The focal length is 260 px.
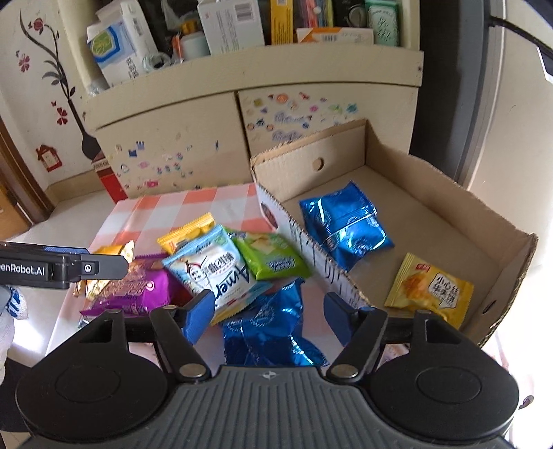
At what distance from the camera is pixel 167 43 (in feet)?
1.022

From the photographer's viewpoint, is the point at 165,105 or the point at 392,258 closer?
the point at 392,258

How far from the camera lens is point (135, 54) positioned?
0.891 ft

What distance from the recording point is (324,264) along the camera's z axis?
0.706 ft

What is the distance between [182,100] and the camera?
318mm

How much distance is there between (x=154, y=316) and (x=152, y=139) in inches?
14.44

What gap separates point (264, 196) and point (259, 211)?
0.071 metres

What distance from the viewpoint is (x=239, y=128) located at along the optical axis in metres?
0.352

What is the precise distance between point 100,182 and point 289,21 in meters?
1.128

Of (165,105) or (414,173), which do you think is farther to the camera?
(165,105)

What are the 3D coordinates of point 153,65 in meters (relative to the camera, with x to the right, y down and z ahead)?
(-0.176, -0.260, 0.296)

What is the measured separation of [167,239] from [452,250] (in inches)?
12.70

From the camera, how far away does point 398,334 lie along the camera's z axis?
76 mm

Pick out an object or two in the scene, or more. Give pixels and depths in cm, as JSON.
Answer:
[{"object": "small yellow packet", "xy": [429, 287], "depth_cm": 20.6}, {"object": "blue foil bag", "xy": [346, 225], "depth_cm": 23.6}, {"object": "cardboard box", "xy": [449, 207], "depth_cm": 26.2}, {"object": "cream cabinet", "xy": [194, 138], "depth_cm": 36.5}, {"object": "blue foil packet", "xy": [273, 332], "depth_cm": 17.9}]

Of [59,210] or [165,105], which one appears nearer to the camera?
[165,105]

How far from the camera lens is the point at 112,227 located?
391mm

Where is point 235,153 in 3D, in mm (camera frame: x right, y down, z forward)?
(-53, -130, 386)

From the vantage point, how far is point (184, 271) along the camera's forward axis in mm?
226
